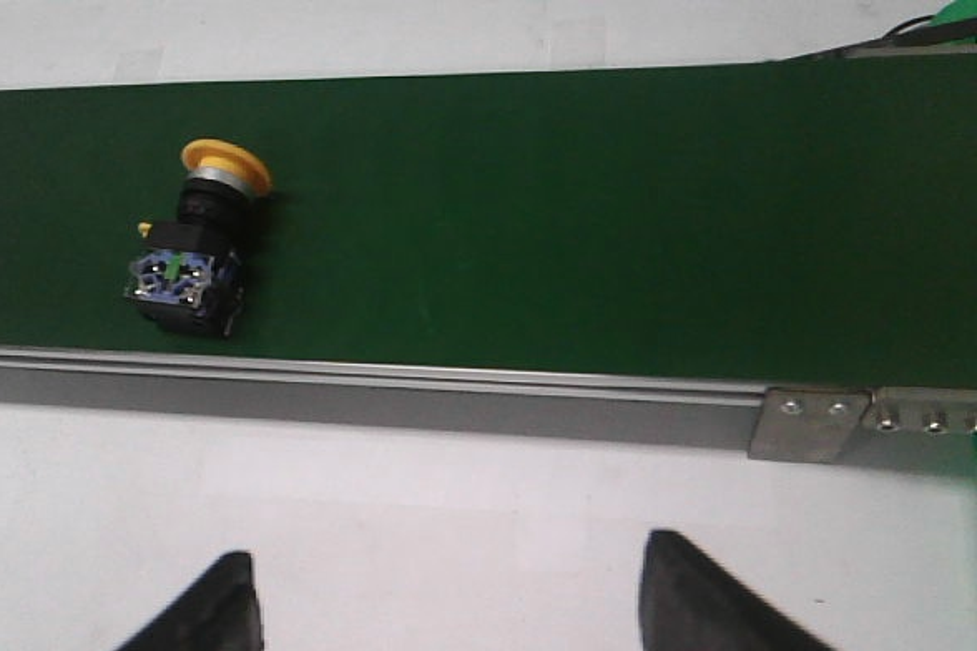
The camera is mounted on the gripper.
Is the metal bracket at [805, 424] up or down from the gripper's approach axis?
down

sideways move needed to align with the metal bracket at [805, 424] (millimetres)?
right by 131

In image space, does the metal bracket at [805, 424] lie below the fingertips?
no

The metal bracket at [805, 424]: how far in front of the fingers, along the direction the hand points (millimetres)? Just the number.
182

